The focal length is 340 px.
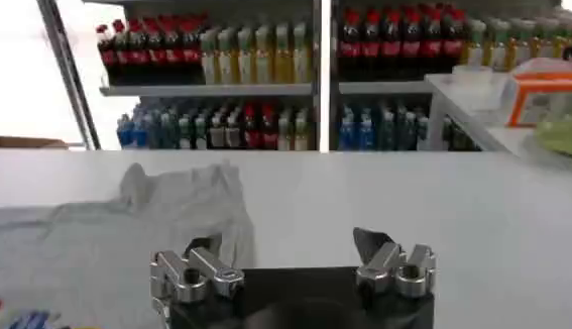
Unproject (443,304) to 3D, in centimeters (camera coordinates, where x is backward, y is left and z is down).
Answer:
(-30.7, -14.6, 12.9)

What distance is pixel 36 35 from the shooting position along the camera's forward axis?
200.0 cm

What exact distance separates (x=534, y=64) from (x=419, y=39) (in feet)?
1.798

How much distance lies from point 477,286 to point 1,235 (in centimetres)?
55.9

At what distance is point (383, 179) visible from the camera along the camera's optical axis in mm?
511

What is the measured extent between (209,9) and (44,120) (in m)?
1.560

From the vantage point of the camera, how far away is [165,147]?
4.844 feet

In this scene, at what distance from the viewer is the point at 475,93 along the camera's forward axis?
888mm

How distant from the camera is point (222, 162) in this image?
57.8 centimetres

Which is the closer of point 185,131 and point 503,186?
point 503,186

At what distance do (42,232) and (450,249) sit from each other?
19.60 inches

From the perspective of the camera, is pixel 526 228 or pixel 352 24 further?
pixel 352 24

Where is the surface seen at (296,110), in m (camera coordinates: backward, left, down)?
(-1.492, -0.045, -0.239)

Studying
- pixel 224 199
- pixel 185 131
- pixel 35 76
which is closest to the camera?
pixel 224 199

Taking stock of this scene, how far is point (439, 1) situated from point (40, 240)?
1.582 m

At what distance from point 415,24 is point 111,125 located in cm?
192.2

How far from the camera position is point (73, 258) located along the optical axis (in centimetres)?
37.5

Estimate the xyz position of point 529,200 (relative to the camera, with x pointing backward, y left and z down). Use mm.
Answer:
(-449, -328, 48)

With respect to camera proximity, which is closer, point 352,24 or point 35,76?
point 352,24

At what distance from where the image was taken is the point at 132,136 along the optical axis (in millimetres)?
1474

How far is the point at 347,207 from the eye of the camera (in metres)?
0.449

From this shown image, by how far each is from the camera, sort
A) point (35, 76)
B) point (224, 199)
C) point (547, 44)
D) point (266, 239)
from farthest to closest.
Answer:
point (35, 76) → point (547, 44) → point (224, 199) → point (266, 239)

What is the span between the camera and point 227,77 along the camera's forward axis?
1326mm
